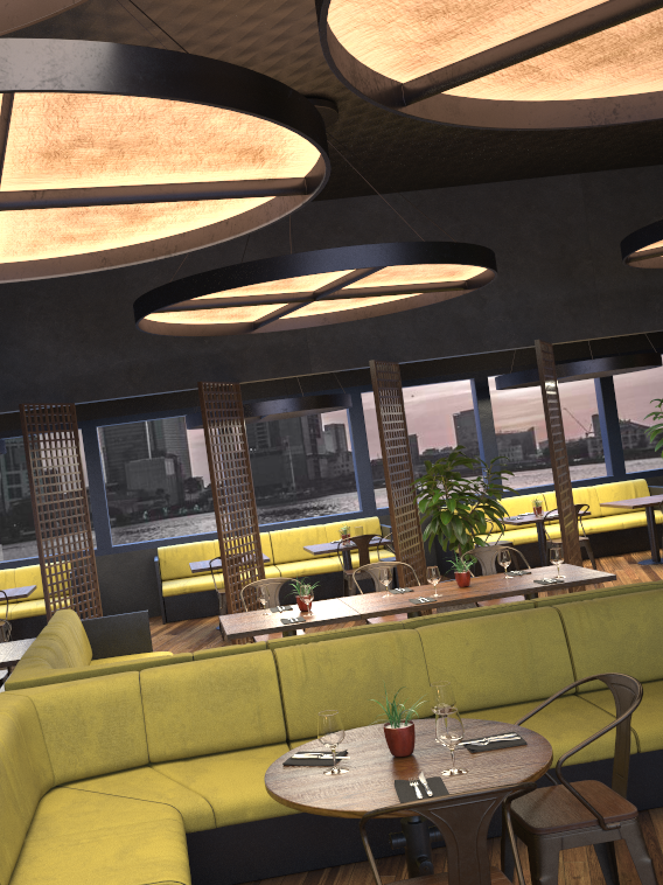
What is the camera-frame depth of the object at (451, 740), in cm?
343.1
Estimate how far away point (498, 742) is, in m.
3.680
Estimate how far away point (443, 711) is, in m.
3.765
